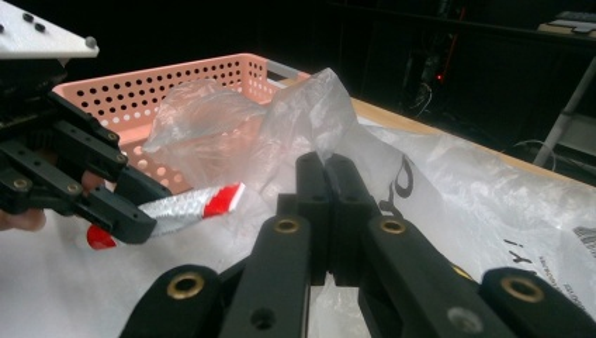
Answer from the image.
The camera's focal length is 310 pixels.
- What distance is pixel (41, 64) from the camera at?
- 17.5 cm
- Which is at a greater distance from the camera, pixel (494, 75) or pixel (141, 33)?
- Pixel (494, 75)
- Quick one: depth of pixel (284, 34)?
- 134.3 cm
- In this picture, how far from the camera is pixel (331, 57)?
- 149.7 cm
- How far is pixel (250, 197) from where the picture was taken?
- 16.8 cm
